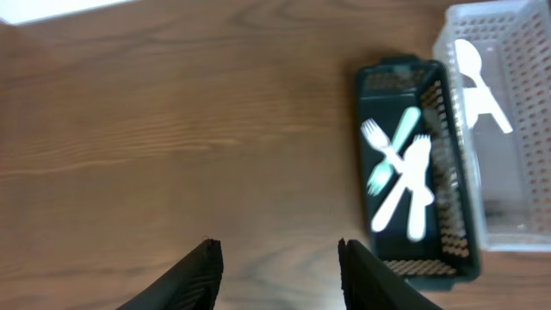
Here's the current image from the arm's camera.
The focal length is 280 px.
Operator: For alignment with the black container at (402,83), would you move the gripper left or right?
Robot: Right
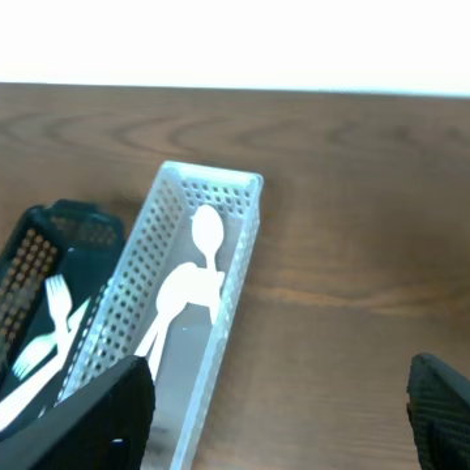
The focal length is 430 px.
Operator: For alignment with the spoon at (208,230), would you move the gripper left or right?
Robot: Left
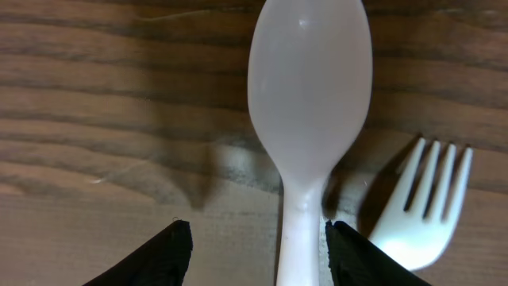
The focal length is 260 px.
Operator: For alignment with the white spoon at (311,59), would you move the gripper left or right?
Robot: Right
